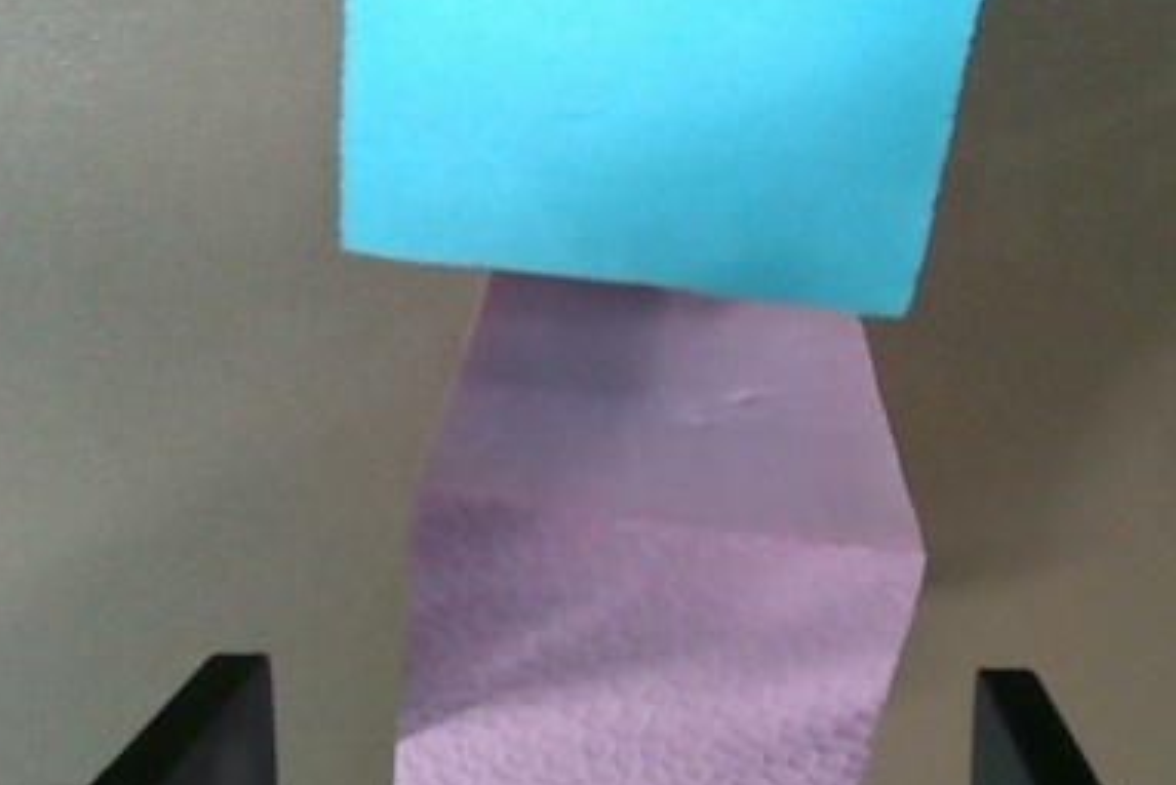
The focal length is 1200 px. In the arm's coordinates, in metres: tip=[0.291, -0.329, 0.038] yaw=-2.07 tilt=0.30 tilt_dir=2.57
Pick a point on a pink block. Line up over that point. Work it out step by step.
Pink block: at (657, 635)
Spot straight below the gripper: (624, 726)
Gap right in the image ≈ 0.006 m
Gap up in the image ≈ 0.028 m
Image right, in the arm's axes = (cos(yaw), sin(yaw)) = (cos(-2.07), sin(-2.07)) = (-0.479, -0.878)
Image up, in the arm's axes = (-sin(yaw), cos(yaw)) = (0.878, -0.479)
Move = gap right × image right + gap up × image up = 0.006 × (-0.479, -0.878) + 0.028 × (0.878, -0.479) = (0.022, -0.019) m
Target = tip + move = (0.291, -0.329) + (0.022, -0.019) = (0.313, -0.348) m
Length of the move = √(0.022² + (-0.019)²) = 0.029 m
Already lined up (within 0.02 m)? 0.029 ≥ 0.02, so no
